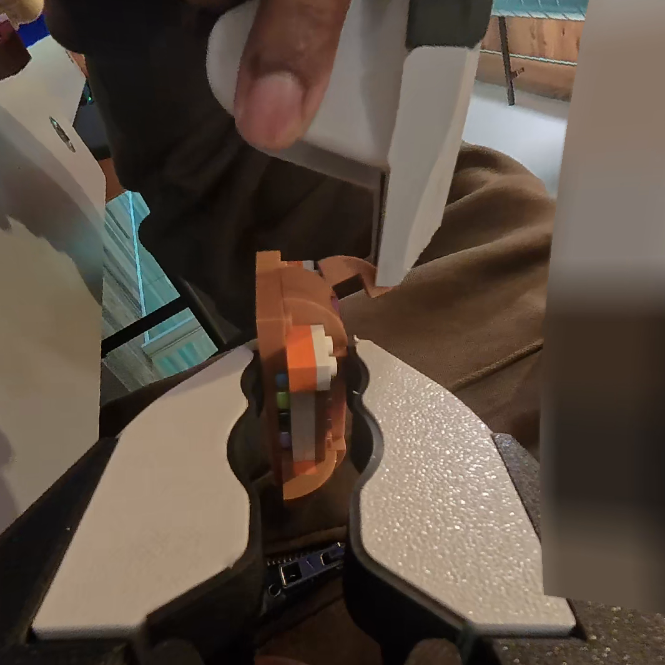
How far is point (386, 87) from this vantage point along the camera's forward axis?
12.0 centimetres

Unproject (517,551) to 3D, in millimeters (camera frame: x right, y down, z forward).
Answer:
(27, 32, 70)

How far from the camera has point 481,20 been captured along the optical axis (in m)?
0.108

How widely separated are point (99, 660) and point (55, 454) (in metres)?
0.159

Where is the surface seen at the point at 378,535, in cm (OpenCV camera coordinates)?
(0.7, 3.1, 7.2)

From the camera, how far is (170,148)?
28.4cm

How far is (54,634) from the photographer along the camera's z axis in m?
0.057

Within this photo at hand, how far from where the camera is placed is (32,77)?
52.3 centimetres

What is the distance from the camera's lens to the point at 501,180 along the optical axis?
1.150 ft

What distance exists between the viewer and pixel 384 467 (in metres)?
0.085

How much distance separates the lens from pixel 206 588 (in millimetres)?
63

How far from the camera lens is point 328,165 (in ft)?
0.525

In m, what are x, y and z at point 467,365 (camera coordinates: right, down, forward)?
(0.068, 0.019, 0.259)
